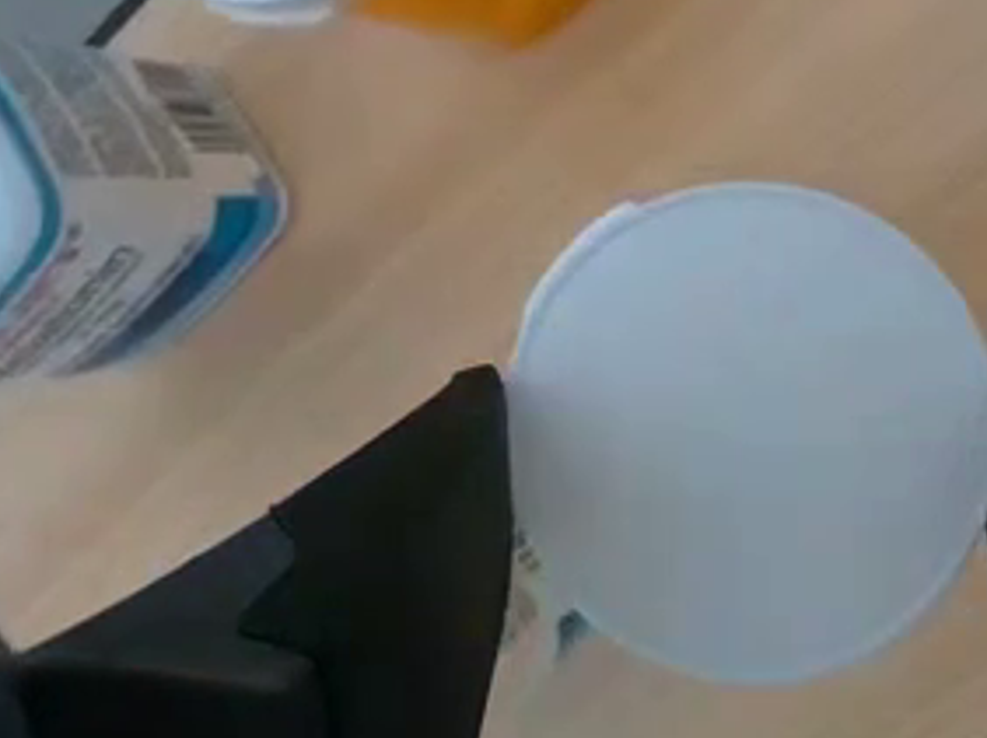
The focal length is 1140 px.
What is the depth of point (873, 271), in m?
0.100
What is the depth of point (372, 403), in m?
0.186
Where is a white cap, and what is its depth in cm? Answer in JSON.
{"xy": [750, 386], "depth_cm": 10.1}
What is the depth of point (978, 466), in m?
0.099
